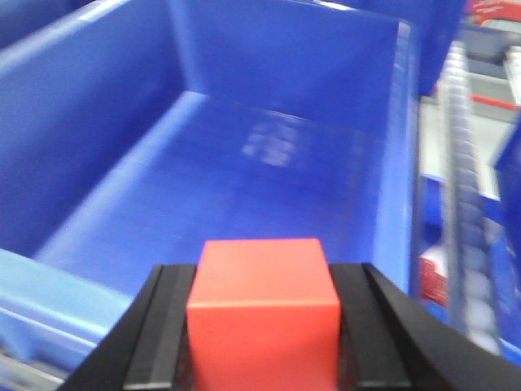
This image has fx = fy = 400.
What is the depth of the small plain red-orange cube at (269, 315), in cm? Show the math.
Actual span: about 3.4 cm
Edge pixels: (187, 315), (339, 315)
Span in pixels = 339 - 187 = 152 px
Distance from the camera = focal length * actual span / span in pixels = 400 * 3.4 / 152 = 8.9 cm
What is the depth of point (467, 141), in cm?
61.6
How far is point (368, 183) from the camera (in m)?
0.52
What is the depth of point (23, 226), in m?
0.40
